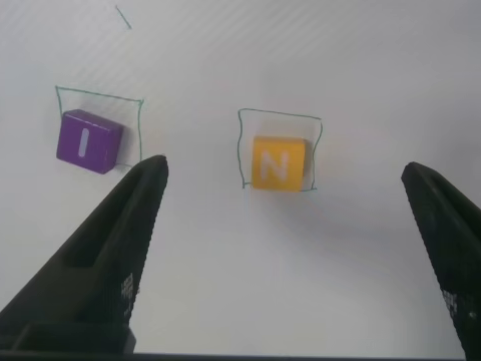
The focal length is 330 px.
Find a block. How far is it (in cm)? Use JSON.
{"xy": [91, 133], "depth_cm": 18.6}
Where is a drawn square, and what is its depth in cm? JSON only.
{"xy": [267, 123], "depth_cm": 19.6}
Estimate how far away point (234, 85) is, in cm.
18.9
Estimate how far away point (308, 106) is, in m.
0.192
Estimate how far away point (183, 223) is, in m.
0.219
